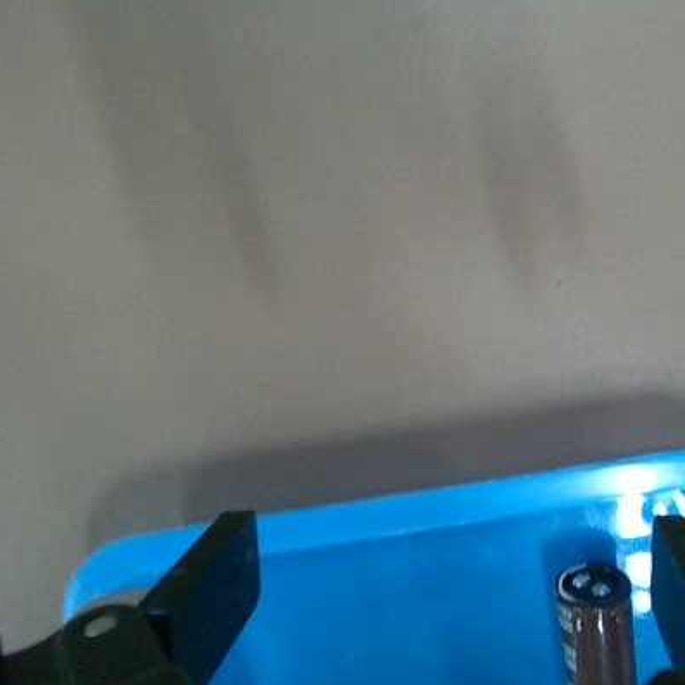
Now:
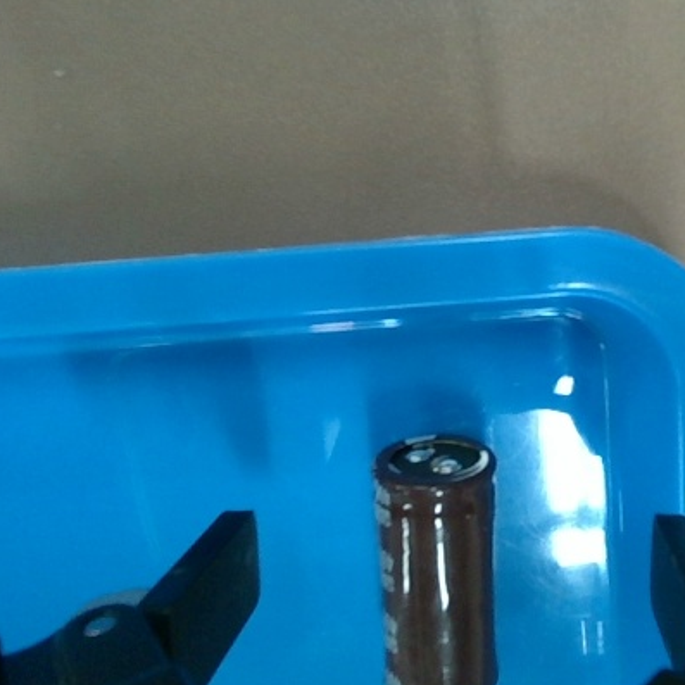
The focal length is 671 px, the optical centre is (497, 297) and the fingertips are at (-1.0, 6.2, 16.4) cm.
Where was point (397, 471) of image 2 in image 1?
[572, 598]
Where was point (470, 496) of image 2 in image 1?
[617, 612]
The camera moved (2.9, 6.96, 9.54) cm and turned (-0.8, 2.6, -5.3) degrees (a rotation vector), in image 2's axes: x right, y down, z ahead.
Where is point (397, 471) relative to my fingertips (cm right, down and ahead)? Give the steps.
Same point in image 1: (572, 598)
Lens distortion: small
With the camera's turn undone = (572, 598) rotated by (0.8, -2.6, 5.3) degrees = (514, 590)
Parallax in y = 590 − 471 = 119 px
Pixels from centre = 590 − 297 = 293 px
Depth = (focal length × move down − pixels from centre × move ahead) ÷ parallax = (671 × 6.96 − 293 × 9.54) ÷ 119 = (4670.16 − 2795.22) ÷ 119 = 1874.94 ÷ 119 = 15.8 cm
Right of the camera = (x − centre x) × depth ÷ focal length = (397 − 497) × 15.8 ÷ 671 = -2.4 cm
Down from the camera = (y − centre y) × depth ÷ focal length = (471 − 297) × 15.8 ÷ 671 = 4.1 cm
Offset = (right, down, depth) − fingertips = (-2.4, 4.1, 15.8) − (-1.0, 6.2, 16.4) = (-1.4, -2.1, -0.6) cm
Between the fingers? no
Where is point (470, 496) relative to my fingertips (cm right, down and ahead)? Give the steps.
Same point in image 1: (617, 612)
Lens distortion: small
With the camera's turn undone = (617, 612) rotated by (0.8, -2.6, 5.3) degrees = (556, 607)
Parallax in y = 607 − 496 = 111 px
Pixels from centre = 607 − 297 = 310 px
Depth = (focal length × move down − pixels from centre × move ahead) ÷ parallax = (671 × 6.96 − 310 × 9.54) ÷ 111 = (4670.16 − 2957.4) ÷ 111 = 1712.76 ÷ 111 = 15.4 cm
Right of the camera = (x − centre x) × depth ÷ focal length = (470 − 497) × 15.4 ÷ 671 = -0.6 cm
Down from the camera = (y − centre y) × depth ÷ focal length = (496 − 297) × 15.4 ÷ 671 = 4.6 cm
Offset = (right, down, depth) − fingertips = (-0.6, 4.6, 15.4) − (-1.0, 6.2, 16.4) = (0.4, -1.6, -1.0) cm
Between the fingers? maybe
